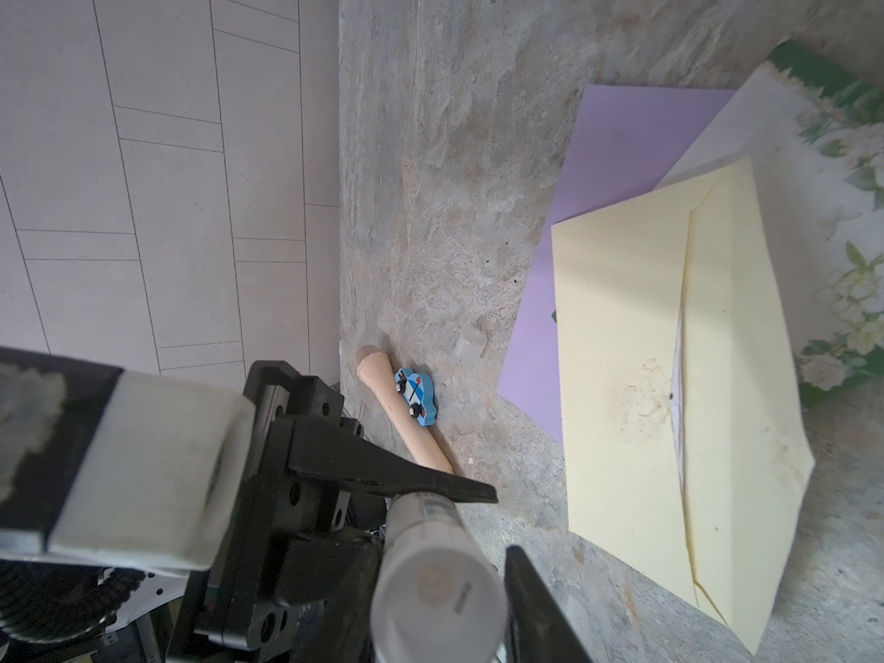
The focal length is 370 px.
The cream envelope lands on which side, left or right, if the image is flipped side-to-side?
left
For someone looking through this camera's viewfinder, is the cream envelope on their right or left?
right
